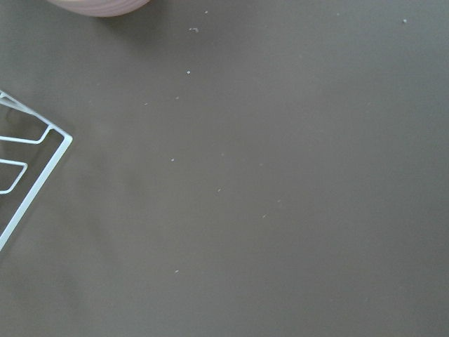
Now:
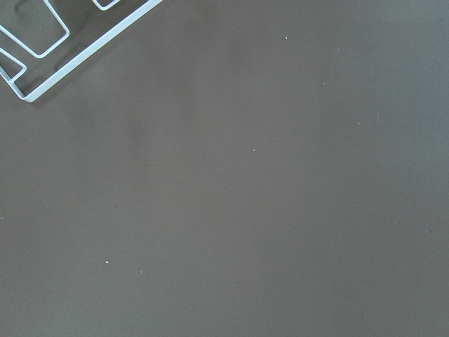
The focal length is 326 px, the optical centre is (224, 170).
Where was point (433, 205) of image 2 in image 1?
[362, 272]
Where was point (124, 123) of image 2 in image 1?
[56, 283]
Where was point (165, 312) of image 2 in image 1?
out of view
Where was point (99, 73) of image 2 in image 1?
[23, 245]
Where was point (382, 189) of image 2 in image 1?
[306, 271]
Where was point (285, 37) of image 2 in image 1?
[172, 158]
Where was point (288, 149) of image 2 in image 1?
[206, 261]
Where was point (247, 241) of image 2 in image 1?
out of view
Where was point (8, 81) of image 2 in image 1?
out of view
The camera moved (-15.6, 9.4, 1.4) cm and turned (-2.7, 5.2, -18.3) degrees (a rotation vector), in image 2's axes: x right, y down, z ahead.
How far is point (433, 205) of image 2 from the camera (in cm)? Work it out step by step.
In image 1: (362, 272)
Lens distortion: small
Without the rotation = (362, 272) rotated by (2.7, -5.2, 18.3) degrees = (293, 285)
Disparity in x = 293 - 433 = -140 px
Pixels from centre = 293 - 224 = 69 px
Depth = (focal length × move right - pixels from centre × move ahead) / disparity = (326 × (-15.6) - 69 × 1.4) / (-140) = (-5085.6 - 96.6) / (-140) = -5182.2 / (-140) = 37.0 cm
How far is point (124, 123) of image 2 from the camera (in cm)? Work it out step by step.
In image 1: (56, 283)
Lens distortion: small
Without the rotation = (56, 283) rotated by (2.7, -5.2, 18.3) degrees = (-7, 207)
Disparity in x = -7 - 124 = -131 px
Pixels from centre = -7 - 224 = -231 px
Depth = (focal length × move right - pixels from centre × move ahead) / disparity = (326 × (-15.6) - (-231) × 1.4) / (-131) = (-5085.6 - (-323.4)) / (-131) = -4762.2 / (-131) = 36.4 cm
